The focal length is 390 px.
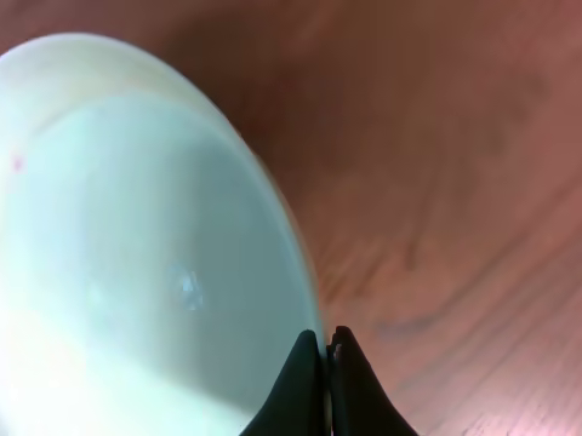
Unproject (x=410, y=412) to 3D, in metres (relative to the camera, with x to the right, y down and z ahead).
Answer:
(0.084, 0.137, 0.271)

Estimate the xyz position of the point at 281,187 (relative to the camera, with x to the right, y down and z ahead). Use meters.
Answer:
(-0.007, -0.025, 0.313)

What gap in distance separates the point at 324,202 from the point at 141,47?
0.220m

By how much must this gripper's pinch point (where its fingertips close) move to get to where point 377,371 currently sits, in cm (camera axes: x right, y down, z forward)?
(5.7, 7.6, 18.5)

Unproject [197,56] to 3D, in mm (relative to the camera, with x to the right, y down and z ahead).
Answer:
(-81, -141, 346)

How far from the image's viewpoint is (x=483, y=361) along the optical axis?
10.39 inches

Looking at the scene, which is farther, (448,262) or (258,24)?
(258,24)

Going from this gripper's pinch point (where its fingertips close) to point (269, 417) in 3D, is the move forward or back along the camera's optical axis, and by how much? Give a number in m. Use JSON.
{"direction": "back", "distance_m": 0.036}

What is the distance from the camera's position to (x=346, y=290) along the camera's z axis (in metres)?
0.293

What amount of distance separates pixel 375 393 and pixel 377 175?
24.8 centimetres

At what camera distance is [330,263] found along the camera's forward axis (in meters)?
0.298

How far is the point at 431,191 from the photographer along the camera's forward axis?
0.286 m

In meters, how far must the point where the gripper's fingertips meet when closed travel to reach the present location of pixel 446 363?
0.214

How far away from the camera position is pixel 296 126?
31.7 cm

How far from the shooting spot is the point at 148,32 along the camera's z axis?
36.0 centimetres

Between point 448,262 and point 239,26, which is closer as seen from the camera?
point 448,262

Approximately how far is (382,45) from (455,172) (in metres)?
0.117

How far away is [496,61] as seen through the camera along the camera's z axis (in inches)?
11.24

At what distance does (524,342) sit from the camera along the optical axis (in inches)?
10.21

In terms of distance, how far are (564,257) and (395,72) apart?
183mm

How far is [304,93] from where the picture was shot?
319 millimetres

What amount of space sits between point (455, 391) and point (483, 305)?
63 millimetres

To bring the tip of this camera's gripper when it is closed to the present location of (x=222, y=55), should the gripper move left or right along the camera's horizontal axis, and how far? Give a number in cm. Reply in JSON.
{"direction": "left", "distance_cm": 6.4}

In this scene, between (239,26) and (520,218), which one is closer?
(520,218)

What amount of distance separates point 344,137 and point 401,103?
51 millimetres
